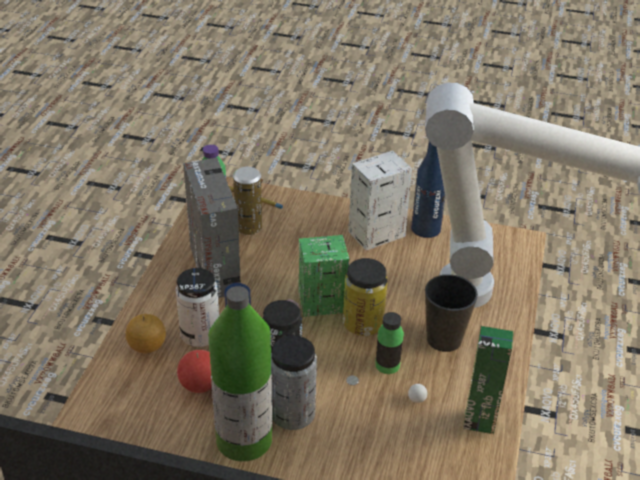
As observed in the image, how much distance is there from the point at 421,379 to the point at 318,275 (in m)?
0.25

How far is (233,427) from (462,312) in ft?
1.40

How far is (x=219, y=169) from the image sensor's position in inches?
68.03

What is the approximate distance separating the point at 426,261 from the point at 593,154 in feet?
1.41

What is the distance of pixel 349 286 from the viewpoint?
1.63 metres

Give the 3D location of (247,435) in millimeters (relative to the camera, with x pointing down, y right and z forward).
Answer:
(292, -108, 1444)

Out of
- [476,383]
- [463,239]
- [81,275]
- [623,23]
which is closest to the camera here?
[476,383]

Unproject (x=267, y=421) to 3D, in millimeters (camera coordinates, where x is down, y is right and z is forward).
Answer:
(273, -79, 1457)

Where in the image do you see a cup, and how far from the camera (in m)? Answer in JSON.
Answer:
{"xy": [445, 321], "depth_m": 1.610}

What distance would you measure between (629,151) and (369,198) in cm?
47.7

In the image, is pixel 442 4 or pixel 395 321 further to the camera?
pixel 442 4

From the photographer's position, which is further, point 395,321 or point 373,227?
point 373,227

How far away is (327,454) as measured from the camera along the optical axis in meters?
1.50

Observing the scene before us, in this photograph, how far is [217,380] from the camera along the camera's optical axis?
4.541ft

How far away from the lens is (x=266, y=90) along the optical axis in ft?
12.09

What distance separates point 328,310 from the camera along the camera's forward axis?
1727 millimetres

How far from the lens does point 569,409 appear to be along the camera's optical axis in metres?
2.51

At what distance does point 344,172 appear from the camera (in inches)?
129.42
